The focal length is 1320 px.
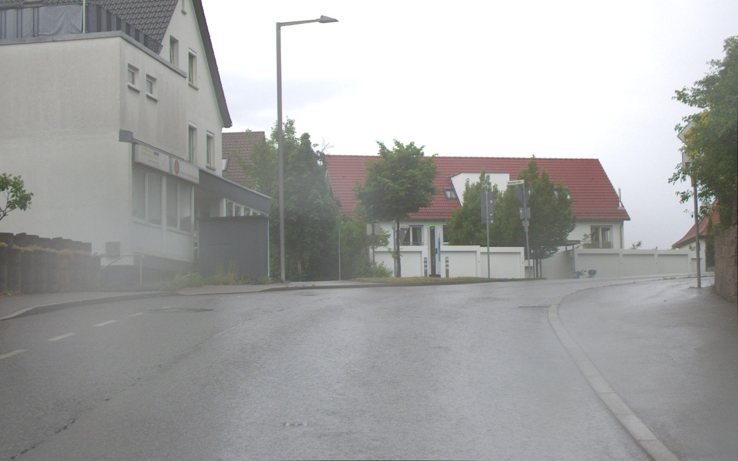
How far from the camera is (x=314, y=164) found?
203 feet

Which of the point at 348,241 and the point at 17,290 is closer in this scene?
the point at 17,290

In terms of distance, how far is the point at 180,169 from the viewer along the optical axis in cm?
3889

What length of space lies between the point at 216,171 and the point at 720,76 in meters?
20.3

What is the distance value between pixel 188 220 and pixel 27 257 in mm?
16402

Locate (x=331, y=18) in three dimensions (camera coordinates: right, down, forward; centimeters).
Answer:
(-106, -637, 4063)

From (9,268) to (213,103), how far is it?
25.7 meters

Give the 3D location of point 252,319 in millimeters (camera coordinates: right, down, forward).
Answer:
(-1521, 1245, 17523)

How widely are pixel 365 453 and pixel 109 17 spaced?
31.1 metres

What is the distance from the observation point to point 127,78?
36.1 metres

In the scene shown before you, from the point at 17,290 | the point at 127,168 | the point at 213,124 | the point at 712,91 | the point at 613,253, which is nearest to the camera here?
the point at 17,290

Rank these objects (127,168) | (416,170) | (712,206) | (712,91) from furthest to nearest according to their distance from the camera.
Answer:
(416,170), (127,168), (712,91), (712,206)

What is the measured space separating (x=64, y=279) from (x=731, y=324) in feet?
45.6

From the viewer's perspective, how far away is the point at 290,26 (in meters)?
41.1

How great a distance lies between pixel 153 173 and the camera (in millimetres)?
37156

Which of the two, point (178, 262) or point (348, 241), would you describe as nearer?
point (178, 262)

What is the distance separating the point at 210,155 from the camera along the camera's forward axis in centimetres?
4752

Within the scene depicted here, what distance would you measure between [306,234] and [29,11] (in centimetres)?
2555

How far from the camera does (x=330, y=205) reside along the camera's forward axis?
6119cm

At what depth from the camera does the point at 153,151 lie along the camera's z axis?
36.3 meters

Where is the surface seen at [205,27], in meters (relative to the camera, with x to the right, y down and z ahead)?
(-5.79, -7.10, 47.31)

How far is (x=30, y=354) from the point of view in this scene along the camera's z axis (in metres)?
13.1

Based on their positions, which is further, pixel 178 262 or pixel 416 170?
pixel 416 170
